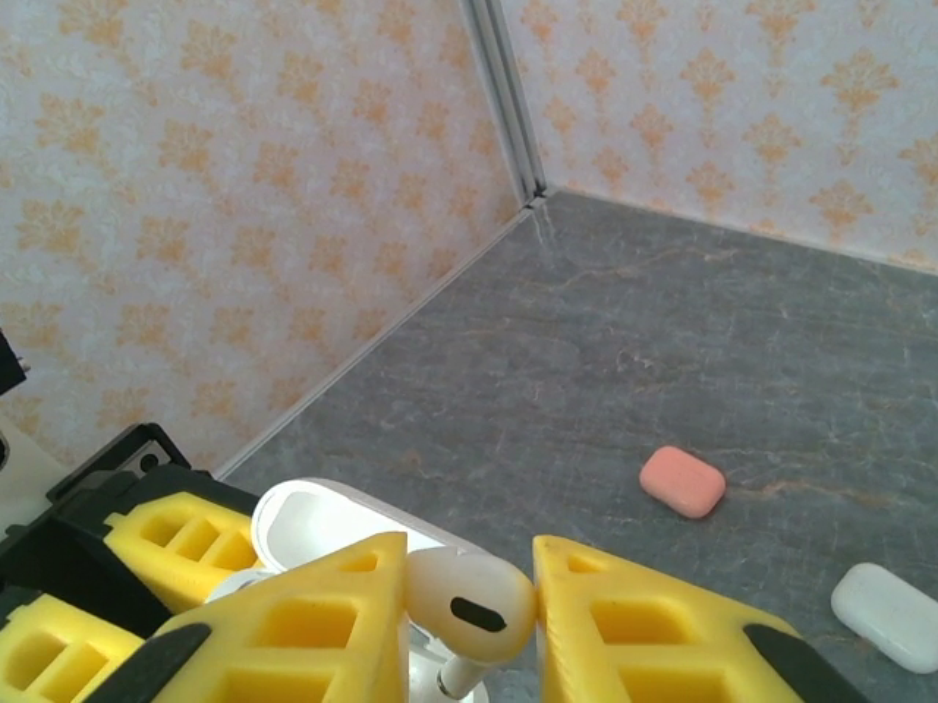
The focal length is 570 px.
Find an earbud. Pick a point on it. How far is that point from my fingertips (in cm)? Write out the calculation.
Where the fingertips would meet: at (477, 562), depth ≈ 9.3 cm
Earbud: at (474, 599), depth ≈ 8.1 cm
Ahead = object depth − fingertip depth = 8.1 − 9.3 = -1.2 cm
Right of the fingertips ≈ 0.0 cm
Down from the fingertips ≈ 0.1 cm
Total distance = √(ahead² + right² + down²) = √((-1.2)² + 0.0² + 0.1²) = 1.2 cm
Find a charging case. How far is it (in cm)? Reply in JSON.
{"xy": [304, 519], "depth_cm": 11.9}
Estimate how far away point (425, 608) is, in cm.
8.3
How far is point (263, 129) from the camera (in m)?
0.61
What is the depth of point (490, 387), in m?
0.60
